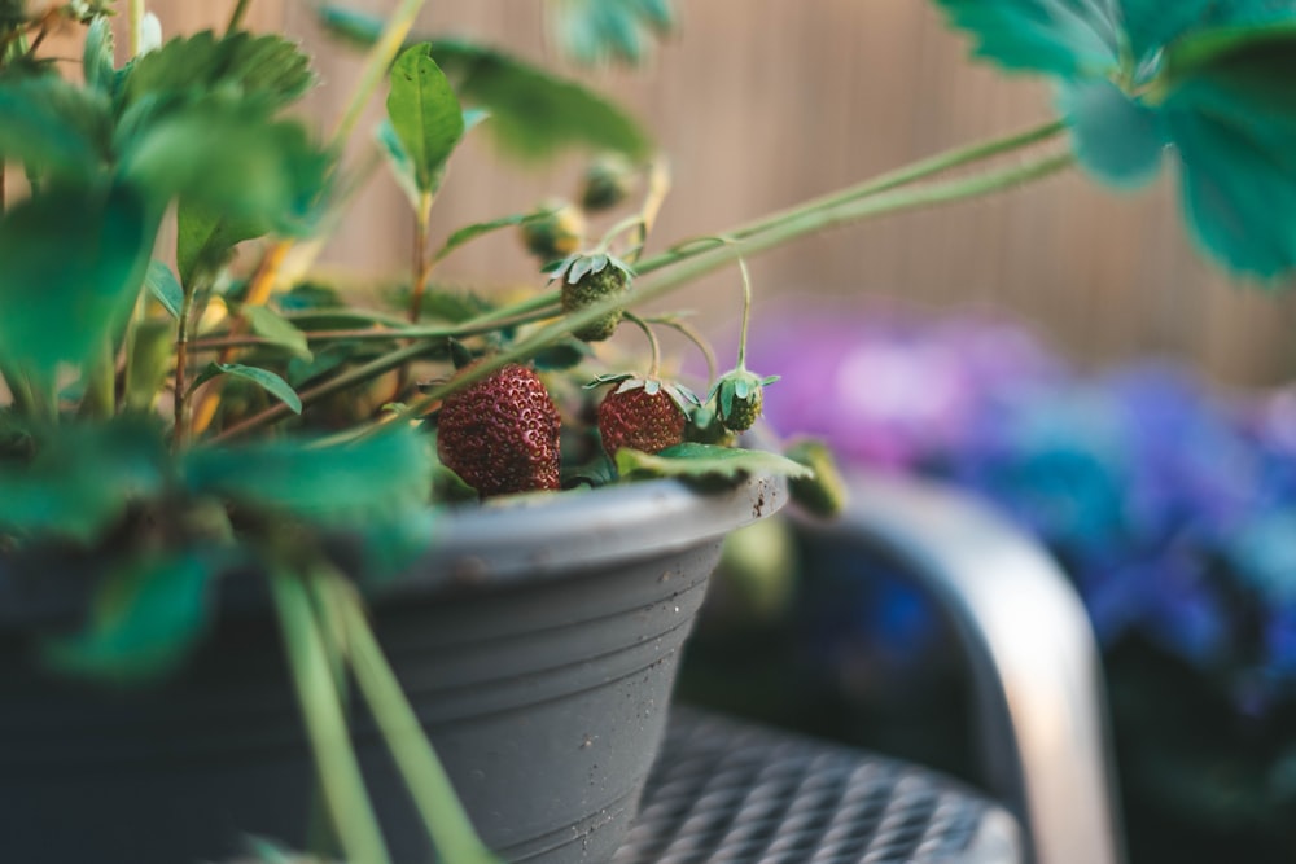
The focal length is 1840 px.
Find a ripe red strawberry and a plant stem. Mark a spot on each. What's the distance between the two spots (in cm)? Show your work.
Ripe red strawberry: at (502, 434), depth ~ 37.1 cm
Plant stem: at (752, 246), depth ~ 39.0 cm
Offset in the image plane ~ 6.5 cm
Depth offset = 39.0 - 37.1 = 1.9 cm
Total distance = sqrt(offset in the image plane**2 + depth offset**2) = sqrt(6.5**2 + 1.9**2) = 6.8 cm
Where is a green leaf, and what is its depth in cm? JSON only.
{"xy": [319, 477], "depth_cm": 28.2}
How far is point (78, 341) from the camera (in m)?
0.283
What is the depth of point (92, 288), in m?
0.289
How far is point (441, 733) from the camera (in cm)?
33.5
